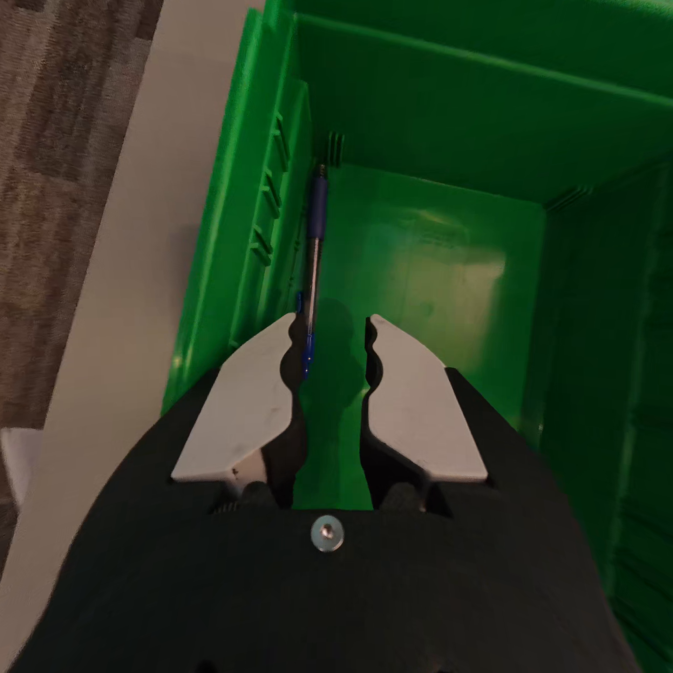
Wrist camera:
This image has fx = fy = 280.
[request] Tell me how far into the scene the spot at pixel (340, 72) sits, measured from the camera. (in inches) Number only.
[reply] 5.3
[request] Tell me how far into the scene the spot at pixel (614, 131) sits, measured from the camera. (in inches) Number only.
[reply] 5.4
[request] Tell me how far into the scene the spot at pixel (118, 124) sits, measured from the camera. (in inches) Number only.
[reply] 35.1
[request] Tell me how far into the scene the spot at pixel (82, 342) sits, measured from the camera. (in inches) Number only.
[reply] 7.1
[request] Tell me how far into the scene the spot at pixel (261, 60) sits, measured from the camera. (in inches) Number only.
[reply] 3.7
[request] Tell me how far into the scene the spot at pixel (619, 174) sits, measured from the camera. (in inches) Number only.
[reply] 6.3
